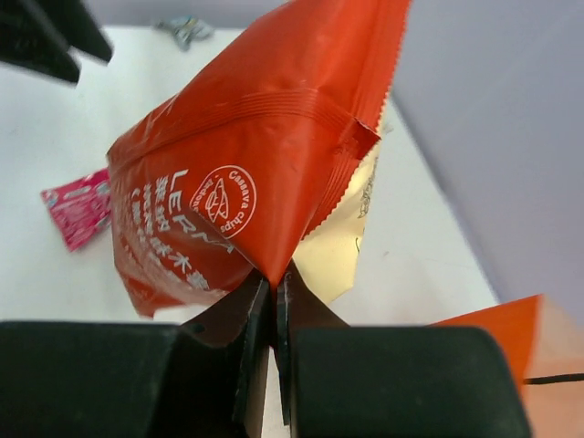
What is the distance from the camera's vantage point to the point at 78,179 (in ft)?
1.58

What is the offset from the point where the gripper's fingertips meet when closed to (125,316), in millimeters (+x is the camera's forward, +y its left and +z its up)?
(276, 194, -93)

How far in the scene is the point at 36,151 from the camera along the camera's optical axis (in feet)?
1.58

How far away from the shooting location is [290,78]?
0.394 feet

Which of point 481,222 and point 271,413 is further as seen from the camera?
point 481,222

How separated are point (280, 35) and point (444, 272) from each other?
54.4 centimetres

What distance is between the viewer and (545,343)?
0.25 metres

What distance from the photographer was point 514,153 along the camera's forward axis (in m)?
0.53

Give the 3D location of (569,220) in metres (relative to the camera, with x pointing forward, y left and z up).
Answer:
(0.478, -0.376, 0.006)

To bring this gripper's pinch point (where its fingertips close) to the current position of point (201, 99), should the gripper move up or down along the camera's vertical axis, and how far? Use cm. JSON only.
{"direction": "up", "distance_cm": 6.5}

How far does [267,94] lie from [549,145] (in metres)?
0.52

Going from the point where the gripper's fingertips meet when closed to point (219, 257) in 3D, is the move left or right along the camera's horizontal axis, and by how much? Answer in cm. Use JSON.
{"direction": "left", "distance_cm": 2.2}

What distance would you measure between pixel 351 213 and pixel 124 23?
697 mm

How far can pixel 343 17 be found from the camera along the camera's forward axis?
0.12 meters

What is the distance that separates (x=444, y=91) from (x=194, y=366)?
697 mm

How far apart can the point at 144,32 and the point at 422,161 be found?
564 mm

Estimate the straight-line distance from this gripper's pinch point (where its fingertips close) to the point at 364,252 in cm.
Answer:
42.7

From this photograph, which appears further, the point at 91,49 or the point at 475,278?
the point at 475,278

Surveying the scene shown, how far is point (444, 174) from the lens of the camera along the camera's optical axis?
0.66m

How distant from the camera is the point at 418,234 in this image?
23.82 inches

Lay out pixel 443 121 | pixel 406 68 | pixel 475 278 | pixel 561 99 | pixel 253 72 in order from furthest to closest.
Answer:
pixel 406 68 → pixel 443 121 → pixel 475 278 → pixel 561 99 → pixel 253 72

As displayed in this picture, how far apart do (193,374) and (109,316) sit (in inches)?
17.42

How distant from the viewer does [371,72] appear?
125 mm

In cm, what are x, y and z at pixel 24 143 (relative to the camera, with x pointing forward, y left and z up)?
(48.3, 36.7, 11.0)

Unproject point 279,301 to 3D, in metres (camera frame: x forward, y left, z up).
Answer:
(0.096, 0.003, -0.021)

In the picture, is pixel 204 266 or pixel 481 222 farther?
pixel 481 222

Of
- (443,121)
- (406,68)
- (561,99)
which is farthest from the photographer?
(406,68)
